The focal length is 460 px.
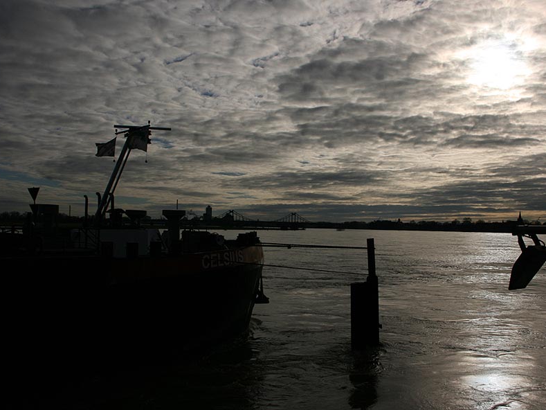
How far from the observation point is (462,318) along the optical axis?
19481 mm

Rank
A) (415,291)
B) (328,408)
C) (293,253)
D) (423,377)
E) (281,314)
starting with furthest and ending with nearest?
(293,253) → (415,291) → (281,314) → (423,377) → (328,408)

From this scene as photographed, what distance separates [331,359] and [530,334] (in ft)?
27.4

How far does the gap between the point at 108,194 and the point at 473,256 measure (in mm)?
61177

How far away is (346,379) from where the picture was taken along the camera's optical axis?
38.7 feet

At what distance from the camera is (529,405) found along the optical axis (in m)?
9.90

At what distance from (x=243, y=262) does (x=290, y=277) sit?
1871cm

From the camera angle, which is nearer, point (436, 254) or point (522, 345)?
point (522, 345)

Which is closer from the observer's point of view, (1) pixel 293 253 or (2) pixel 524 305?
(2) pixel 524 305

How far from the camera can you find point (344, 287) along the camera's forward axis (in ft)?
93.3

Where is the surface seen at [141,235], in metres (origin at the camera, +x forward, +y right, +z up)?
(14.18, -4.02, -0.93)

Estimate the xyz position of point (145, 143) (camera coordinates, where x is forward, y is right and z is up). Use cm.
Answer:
(1716, -471, 229)

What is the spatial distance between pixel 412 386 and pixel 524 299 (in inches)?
670

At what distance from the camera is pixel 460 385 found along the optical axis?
36.6ft

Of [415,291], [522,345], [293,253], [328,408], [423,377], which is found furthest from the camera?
[293,253]

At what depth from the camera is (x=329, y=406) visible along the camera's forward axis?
1012 centimetres

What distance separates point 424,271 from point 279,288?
1768 centimetres

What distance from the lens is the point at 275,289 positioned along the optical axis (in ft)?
91.8

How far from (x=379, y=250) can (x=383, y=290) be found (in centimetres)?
4757

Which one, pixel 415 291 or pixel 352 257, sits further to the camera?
pixel 352 257

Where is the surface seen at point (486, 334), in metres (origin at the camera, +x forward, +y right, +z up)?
(16.60, 7.83, -4.73)

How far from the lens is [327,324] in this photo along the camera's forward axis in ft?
59.8

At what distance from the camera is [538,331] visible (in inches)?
672
